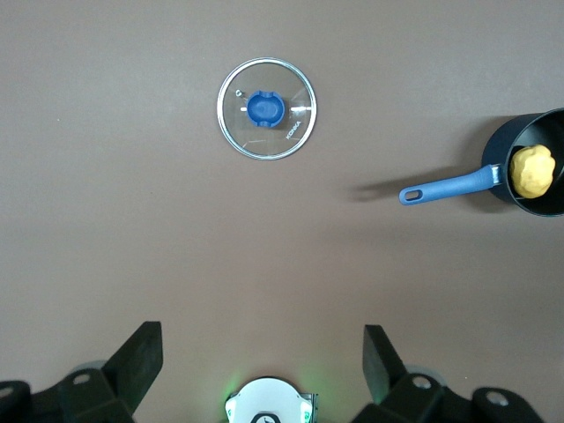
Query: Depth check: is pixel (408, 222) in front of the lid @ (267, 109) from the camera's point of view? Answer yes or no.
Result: no
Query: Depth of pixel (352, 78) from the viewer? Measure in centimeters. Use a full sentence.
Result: In camera coordinates, pixel (352, 78) has a depth of 58.6 cm.
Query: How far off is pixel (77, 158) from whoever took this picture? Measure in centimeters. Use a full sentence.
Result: The distance from the camera to pixel (77, 158) is 62.1 cm.
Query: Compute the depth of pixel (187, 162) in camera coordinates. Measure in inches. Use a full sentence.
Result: From the viewpoint of this photo, pixel (187, 162) is 24.5 in away.
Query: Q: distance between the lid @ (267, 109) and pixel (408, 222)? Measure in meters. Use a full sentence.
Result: The real-world distance between the lid @ (267, 109) and pixel (408, 222) is approximately 0.333 m.
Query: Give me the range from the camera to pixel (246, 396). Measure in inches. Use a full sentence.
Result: Pixel (246, 396) appears at a camera distance of 27.9 in.
